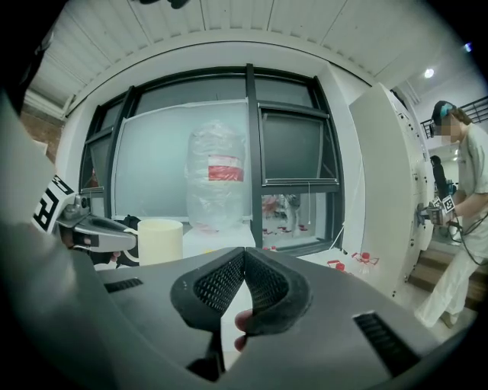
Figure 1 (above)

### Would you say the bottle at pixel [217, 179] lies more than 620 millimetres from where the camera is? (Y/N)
N

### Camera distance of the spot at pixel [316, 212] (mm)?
1434 millimetres

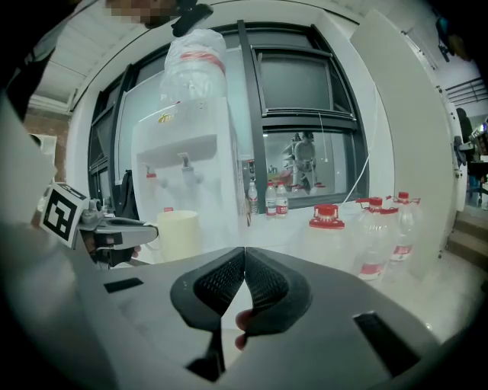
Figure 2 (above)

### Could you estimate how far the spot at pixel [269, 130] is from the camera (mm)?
889 millimetres

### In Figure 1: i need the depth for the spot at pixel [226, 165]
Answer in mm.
431 millimetres

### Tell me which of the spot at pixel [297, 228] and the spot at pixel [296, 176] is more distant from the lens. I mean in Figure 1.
The spot at pixel [297, 228]

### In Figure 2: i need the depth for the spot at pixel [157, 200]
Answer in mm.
286 millimetres

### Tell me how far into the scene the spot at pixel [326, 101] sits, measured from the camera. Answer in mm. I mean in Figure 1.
1027 millimetres

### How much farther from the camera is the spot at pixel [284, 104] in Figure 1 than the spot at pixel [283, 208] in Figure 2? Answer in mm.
351 millimetres

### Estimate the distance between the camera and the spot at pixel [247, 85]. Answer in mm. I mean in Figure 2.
714 millimetres

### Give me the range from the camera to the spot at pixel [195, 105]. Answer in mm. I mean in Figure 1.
1056 millimetres

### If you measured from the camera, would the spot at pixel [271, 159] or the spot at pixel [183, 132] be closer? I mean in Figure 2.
The spot at pixel [183, 132]

